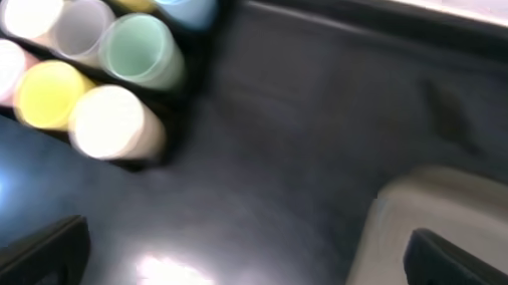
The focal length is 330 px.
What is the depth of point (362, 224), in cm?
35.8
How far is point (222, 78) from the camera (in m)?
0.42
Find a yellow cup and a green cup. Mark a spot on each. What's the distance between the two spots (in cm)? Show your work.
Yellow cup: pixel (53, 85), depth ≈ 36.6 cm
Green cup: pixel (141, 55), depth ≈ 36.8 cm
Difference in the image plane ≈ 10.3 cm
Depth difference = 36.8 − 36.6 = 0.2 cm
Distance = √(difference in the image plane² + depth difference²) = √(10.3² + 0.2²) = 10.3 cm
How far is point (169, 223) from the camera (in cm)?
39.3
